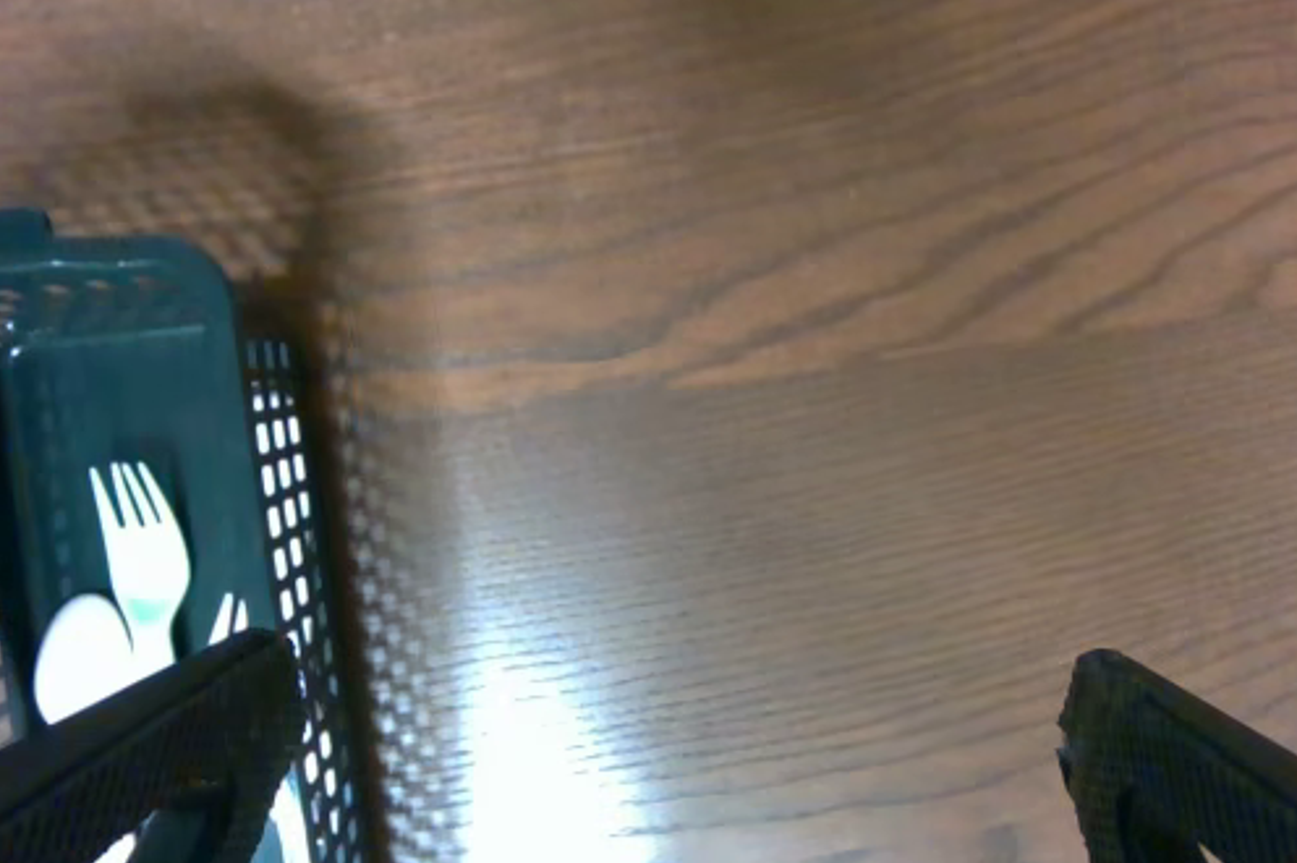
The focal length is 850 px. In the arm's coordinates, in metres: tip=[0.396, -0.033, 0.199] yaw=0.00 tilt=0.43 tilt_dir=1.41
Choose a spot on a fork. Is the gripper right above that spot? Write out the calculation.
Fork: at (139, 529)
Spot straight below the gripper: (635, 493)
Offset right in the image ~ -0.168 m
Offset up in the image ~ -0.010 m
Image right, in the arm's axes = (cos(yaw), sin(yaw)) = (cos(0.00), sin(0.00)) = (1.000, 0.000)
Image up, in the arm's axes = (-sin(yaw), cos(yaw)) = (0.000, 1.000)
Move = offset right * image right + offset up * image up = -0.168 * (1.000, 0.000) + (-0.010) * (0.000, 1.000) = (-0.168, -0.010) m
New position = tip + move = (0.396, -0.033) + (-0.168, -0.010) = (0.228, -0.043) m
Distance to move = sqrt((-0.168)**2 + (-0.010)**2) = 0.168 m
Lined up (within 0.02 m)? 0.168 >= 0.02, so no
